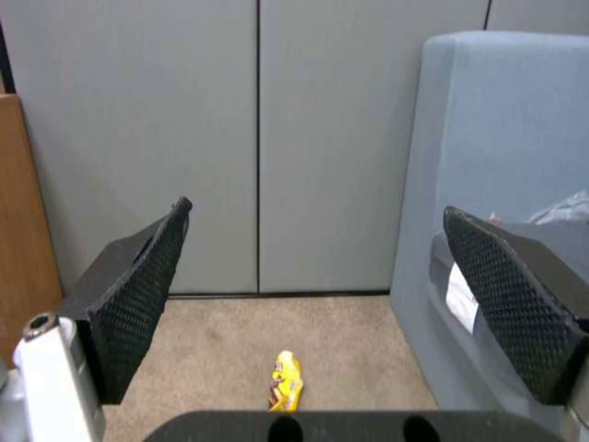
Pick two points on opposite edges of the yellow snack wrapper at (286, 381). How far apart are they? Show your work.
Actual size ≈ 7.0 cm
Endpoints: (271, 380), (303, 383)
Apparent size = sqrt((303 - 271)^2 + (383 - 380)^2) = 32 px
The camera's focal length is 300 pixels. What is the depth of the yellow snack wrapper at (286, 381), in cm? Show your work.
Distance = focal length * actual size / apparent size = 300 * 7.0 / 32 = 65.6 cm
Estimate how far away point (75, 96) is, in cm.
70.1
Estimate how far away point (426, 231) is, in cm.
70.0
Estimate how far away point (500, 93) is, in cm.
61.0
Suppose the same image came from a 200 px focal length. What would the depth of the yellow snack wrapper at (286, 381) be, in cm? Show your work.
Distance = focal length * actual size / apparent size = 200 * 7.0 / 32 = 43.8 cm
